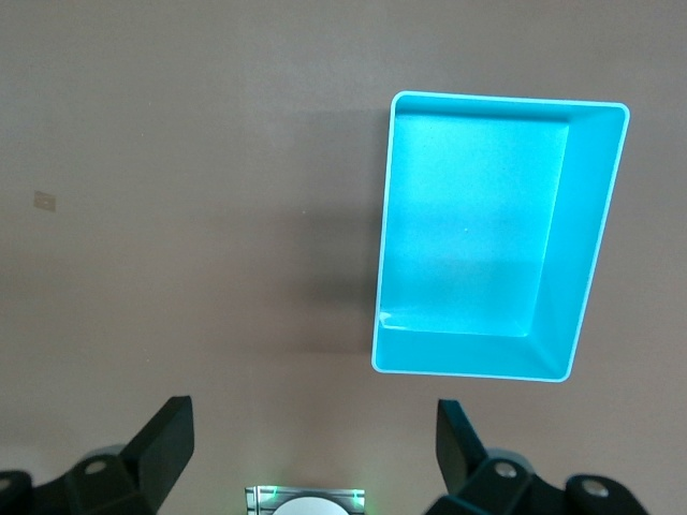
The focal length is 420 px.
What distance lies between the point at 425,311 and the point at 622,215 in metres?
0.286

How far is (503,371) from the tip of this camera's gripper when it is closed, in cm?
40.7

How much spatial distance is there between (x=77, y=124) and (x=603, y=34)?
656 mm

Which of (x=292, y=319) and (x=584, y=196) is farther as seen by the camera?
(x=292, y=319)

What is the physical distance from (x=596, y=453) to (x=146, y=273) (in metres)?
0.730

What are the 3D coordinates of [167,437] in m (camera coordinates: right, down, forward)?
(-0.055, 0.055, 0.128)

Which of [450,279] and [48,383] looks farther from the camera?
[48,383]

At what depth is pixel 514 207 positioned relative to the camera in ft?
1.775

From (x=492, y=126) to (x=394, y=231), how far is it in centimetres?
17.8

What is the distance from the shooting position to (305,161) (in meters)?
0.533

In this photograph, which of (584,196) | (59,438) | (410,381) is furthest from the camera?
(59,438)

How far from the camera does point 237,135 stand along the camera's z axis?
0.527m

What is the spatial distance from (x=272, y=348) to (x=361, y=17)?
450 mm

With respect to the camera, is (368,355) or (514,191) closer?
(514,191)

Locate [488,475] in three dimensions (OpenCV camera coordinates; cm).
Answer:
(3.6, 5.4, 10.3)

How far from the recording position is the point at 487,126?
0.513 meters

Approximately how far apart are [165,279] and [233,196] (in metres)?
0.157

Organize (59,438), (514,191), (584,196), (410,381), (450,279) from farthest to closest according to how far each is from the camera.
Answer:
(59,438) > (410,381) > (450,279) > (514,191) > (584,196)

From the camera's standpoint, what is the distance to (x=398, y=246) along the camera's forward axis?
0.560m

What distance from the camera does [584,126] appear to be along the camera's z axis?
1.572ft

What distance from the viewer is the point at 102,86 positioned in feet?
1.691

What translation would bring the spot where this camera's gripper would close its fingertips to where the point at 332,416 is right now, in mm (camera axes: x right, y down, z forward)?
(-11, 182, 473)

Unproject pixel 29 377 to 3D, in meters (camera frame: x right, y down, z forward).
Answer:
(-0.488, 0.182, 0.633)

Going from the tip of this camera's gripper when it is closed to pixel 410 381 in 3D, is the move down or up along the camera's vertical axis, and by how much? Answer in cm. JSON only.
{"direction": "down", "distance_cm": 12.2}

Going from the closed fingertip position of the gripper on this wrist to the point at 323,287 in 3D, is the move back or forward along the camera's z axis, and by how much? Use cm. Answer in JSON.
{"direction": "forward", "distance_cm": 41.5}

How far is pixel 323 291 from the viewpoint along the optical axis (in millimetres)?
581

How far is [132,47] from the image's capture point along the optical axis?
0.502 meters
